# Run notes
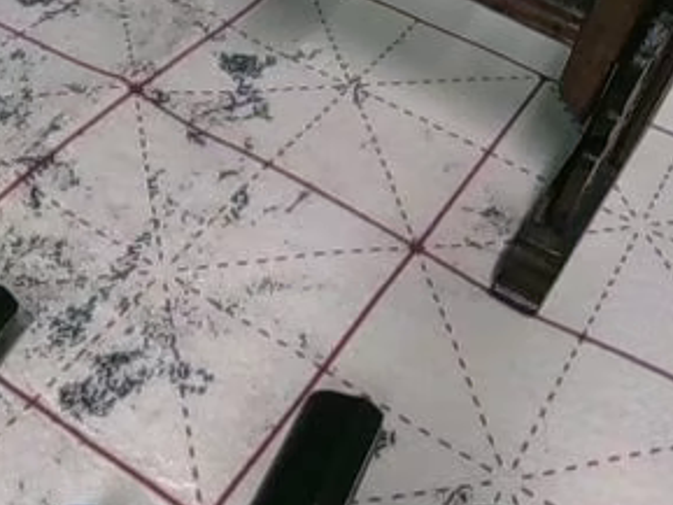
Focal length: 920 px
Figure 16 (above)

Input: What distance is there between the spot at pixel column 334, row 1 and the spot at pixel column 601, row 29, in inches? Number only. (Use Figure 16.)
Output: 4.9
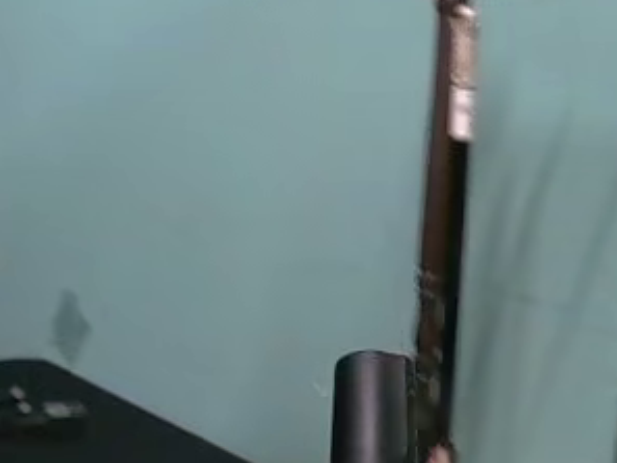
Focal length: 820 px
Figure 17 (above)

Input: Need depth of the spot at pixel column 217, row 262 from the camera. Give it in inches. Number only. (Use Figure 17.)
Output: 25.0
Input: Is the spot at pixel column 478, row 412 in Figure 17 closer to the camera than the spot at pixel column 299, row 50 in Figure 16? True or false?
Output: False
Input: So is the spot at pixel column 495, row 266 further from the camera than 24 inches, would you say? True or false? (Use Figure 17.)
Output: False
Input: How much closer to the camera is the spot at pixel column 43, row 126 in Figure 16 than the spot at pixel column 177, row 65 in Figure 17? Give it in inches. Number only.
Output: 14.3
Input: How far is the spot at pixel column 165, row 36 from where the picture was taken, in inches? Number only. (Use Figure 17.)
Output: 25.1
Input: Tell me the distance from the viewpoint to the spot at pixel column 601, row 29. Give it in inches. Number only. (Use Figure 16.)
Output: 9.4
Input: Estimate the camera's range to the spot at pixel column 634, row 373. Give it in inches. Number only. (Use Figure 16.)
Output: 9.6
